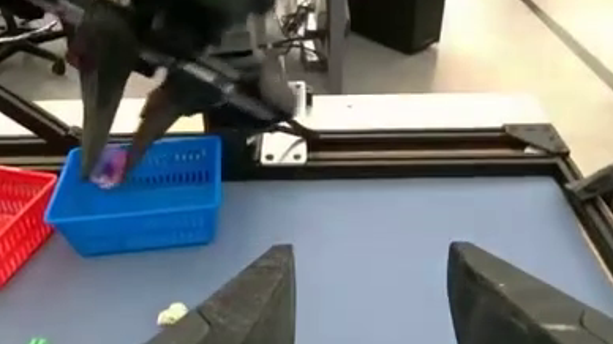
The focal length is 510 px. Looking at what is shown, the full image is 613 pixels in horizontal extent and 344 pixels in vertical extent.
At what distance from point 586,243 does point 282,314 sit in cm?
48.7

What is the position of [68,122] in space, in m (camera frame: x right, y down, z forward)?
(-0.294, -0.061, 0.646)

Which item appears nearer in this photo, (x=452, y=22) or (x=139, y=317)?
(x=139, y=317)

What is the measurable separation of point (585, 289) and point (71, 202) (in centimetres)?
48.2

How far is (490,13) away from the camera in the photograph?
325.1 centimetres

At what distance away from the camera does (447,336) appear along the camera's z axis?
40.8 cm

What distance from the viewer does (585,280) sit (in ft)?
1.479

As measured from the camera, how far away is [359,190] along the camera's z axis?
569 mm

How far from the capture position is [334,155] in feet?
1.964

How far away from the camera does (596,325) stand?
6.7 cm

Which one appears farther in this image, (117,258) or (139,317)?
(117,258)

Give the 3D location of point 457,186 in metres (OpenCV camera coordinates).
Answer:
(0.168, 0.017, 0.566)

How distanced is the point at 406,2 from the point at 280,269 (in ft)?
8.756

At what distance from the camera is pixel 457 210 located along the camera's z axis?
534mm

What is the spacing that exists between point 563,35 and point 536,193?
2854 mm

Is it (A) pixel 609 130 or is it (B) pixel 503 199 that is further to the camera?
(A) pixel 609 130

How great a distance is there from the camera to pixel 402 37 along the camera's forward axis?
8.780ft
